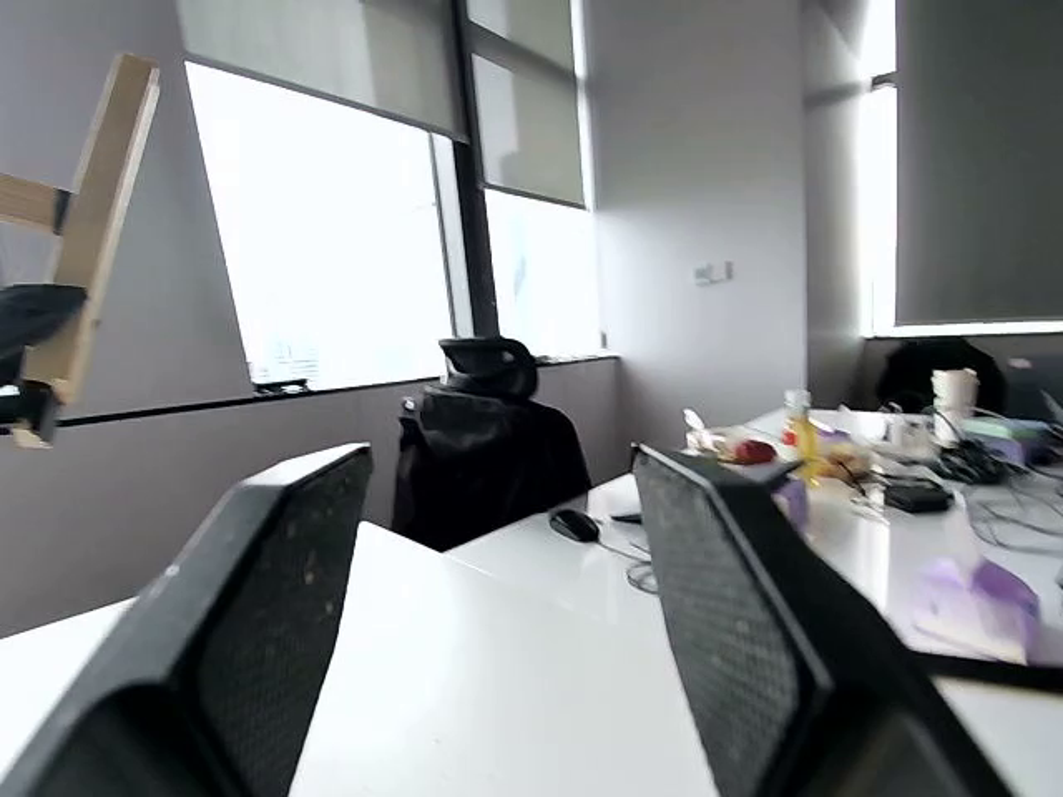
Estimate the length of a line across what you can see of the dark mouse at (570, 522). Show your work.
Actual size ≈ 9.7 cm
Edge pixels: (551, 513), (599, 537)
Apparent size = √((599 − 551)² + (537 − 513)²) = 54 px
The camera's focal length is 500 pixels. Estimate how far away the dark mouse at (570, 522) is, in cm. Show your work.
Depth = focal length × actual size ÷ apparent size = 500 × 9.7 ÷ 54 = 89.8 cm
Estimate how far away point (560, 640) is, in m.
0.58
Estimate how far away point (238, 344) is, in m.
1.41
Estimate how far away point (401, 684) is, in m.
0.52
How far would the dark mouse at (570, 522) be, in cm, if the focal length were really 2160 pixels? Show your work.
Depth = focal length × actual size ÷ apparent size = 2160 × 9.7 ÷ 54 = 388.0 cm
